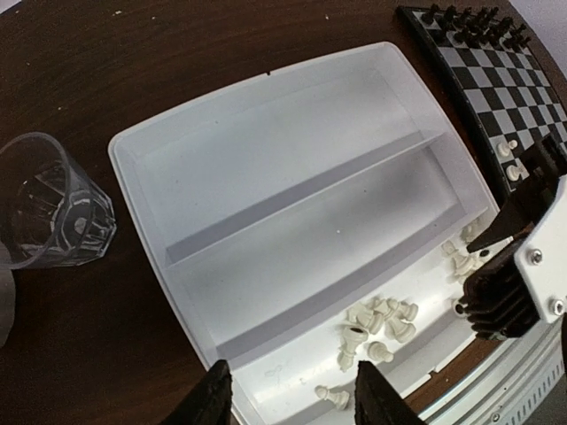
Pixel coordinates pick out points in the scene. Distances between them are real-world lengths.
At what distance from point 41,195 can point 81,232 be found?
0.224 feet

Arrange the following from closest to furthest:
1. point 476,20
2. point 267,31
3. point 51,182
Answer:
1. point 51,182
2. point 267,31
3. point 476,20

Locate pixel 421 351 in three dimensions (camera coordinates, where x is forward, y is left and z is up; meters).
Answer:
(0.221, -0.111, -0.112)

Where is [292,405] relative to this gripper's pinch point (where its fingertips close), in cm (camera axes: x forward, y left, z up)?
(11.0, 0.0, -9.2)

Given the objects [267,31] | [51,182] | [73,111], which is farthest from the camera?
[267,31]

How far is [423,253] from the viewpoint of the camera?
0.788 feet

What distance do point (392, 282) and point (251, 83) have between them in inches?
7.70

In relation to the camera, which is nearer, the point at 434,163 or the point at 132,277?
the point at 132,277

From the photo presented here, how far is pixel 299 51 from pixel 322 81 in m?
0.048

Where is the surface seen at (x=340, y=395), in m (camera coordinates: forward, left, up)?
(0.202, -0.038, -0.135)

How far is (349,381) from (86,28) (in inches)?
18.19

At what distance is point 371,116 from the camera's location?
0.872 feet

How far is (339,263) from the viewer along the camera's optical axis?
0.232m

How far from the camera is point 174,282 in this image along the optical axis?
191 millimetres

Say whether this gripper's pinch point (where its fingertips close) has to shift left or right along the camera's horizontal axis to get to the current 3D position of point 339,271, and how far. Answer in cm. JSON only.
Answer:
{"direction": "right", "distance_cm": 3.7}

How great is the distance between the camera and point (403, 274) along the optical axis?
0.238 m

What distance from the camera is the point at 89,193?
0.532 ft

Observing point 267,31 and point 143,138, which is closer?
point 143,138

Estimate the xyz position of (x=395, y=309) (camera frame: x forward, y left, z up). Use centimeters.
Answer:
(22.4, -8.4, -7.2)

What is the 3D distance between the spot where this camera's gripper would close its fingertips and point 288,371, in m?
0.132

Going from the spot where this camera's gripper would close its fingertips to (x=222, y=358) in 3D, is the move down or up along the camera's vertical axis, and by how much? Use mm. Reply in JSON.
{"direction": "down", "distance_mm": 50}

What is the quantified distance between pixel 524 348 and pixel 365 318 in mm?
221

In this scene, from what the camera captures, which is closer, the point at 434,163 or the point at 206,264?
the point at 206,264

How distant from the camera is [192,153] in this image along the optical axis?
232mm

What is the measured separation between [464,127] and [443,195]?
0.324 feet

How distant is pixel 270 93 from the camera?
239 millimetres

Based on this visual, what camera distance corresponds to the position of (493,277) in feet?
0.336
